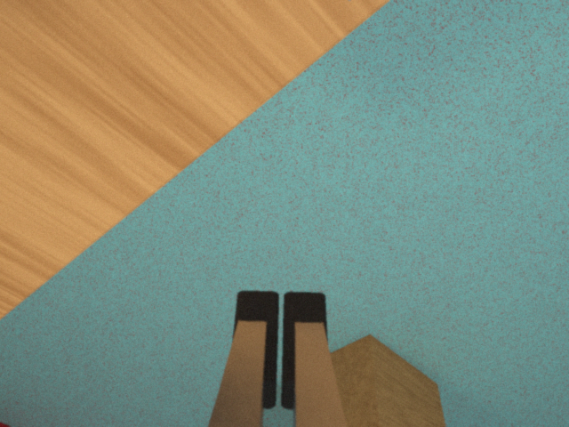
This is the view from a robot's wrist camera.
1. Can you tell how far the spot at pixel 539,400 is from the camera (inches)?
63.7 inches
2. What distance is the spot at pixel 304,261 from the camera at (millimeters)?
1234 millimeters
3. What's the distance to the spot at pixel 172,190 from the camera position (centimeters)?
110.5 centimeters
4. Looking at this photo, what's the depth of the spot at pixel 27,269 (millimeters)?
326 millimeters
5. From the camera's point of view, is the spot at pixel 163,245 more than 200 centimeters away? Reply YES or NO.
NO
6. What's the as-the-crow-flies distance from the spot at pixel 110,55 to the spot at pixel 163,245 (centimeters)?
101.5 centimeters
